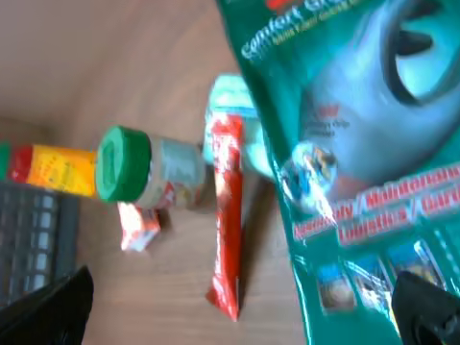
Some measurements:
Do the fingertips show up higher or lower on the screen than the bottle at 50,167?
lower

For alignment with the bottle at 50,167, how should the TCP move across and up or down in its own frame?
220 mm left and 71 mm down

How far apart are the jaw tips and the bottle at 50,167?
around 338 mm

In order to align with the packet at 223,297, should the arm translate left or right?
left

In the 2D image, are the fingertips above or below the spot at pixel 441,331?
above

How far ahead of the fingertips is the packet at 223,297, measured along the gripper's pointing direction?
around 107 mm

